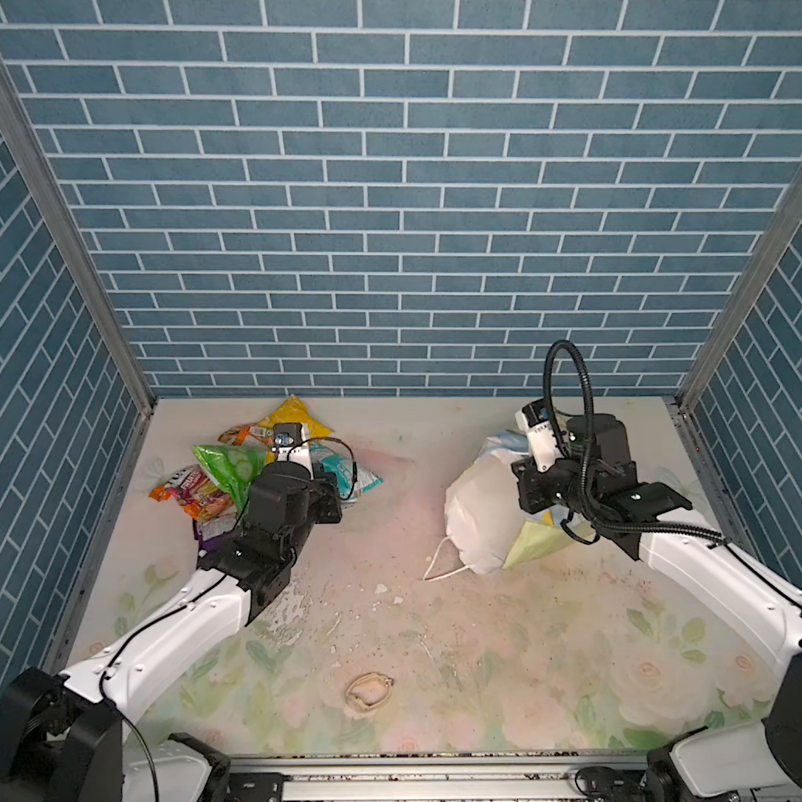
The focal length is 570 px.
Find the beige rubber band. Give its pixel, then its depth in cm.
(350, 699), 82.6 cm
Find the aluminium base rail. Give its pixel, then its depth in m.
(333, 796), 0.768 m
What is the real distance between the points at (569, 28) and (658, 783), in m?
0.962
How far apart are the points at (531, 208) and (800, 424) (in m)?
0.570
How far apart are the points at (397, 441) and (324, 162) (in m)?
0.534
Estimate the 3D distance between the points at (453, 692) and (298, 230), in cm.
80.0
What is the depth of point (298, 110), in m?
0.842
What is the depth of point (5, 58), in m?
0.792
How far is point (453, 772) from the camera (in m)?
0.788
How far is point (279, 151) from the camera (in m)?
0.886
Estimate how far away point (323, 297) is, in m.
1.091
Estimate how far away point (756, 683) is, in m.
0.858
